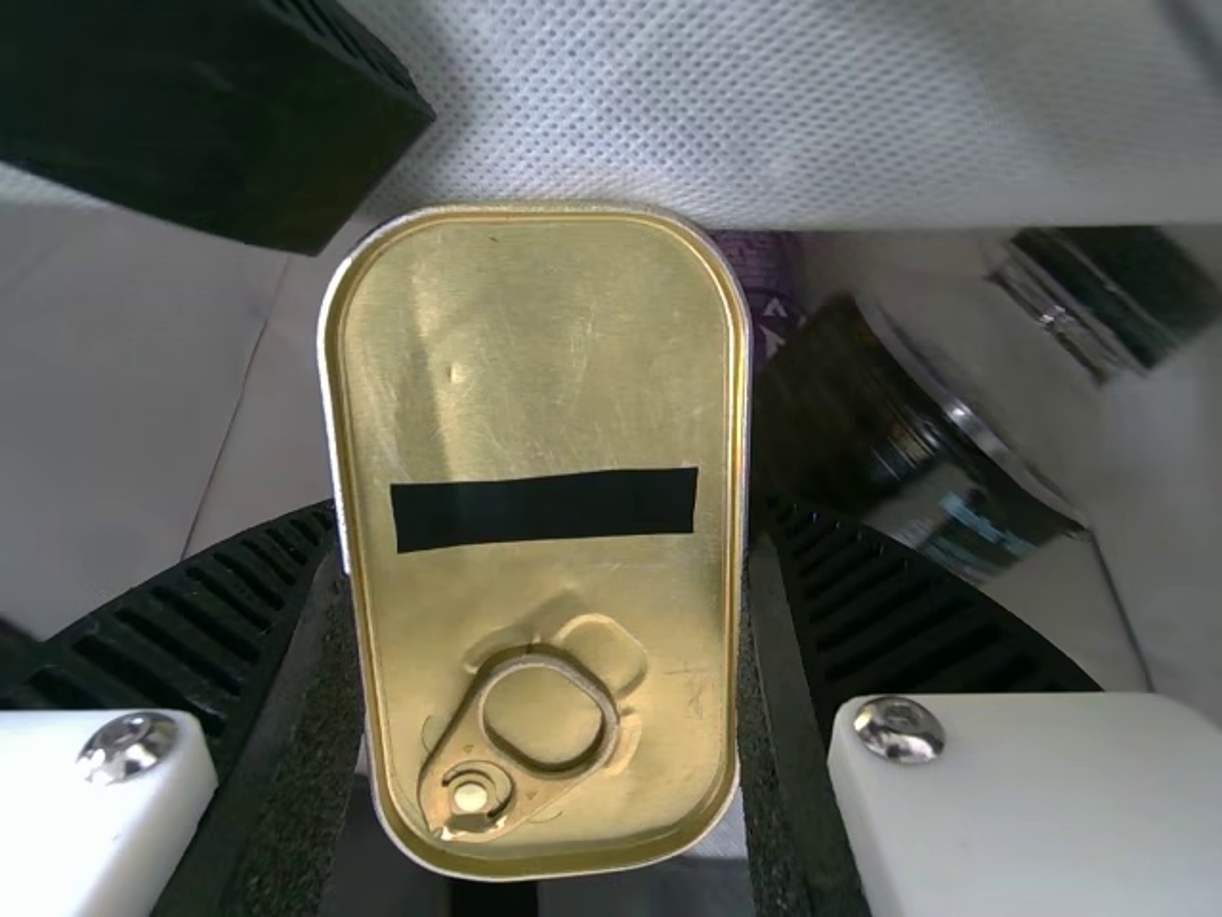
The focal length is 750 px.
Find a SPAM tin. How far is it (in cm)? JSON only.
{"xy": [554, 383], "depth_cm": 9.9}
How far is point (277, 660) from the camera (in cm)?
8.2
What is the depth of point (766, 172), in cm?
10.3
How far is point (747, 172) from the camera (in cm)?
10.2
